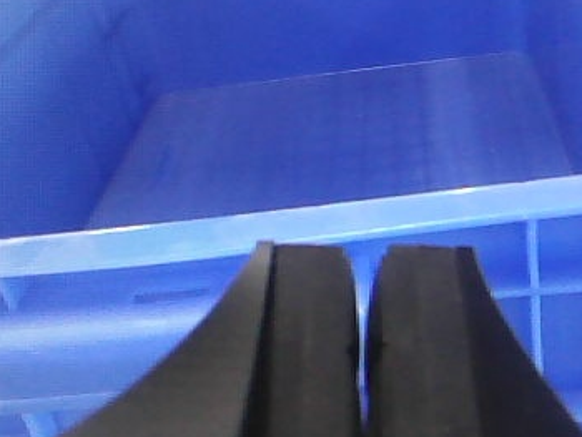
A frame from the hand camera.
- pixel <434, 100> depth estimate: 0.56 m
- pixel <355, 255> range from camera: 0.22 m
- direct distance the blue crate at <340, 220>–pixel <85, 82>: 0.36 m
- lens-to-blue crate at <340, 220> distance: 0.21 m
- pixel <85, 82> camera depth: 0.53 m
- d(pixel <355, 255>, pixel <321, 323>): 0.11 m
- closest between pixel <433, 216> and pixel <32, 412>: Pixel <433, 216>
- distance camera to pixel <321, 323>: 0.10 m
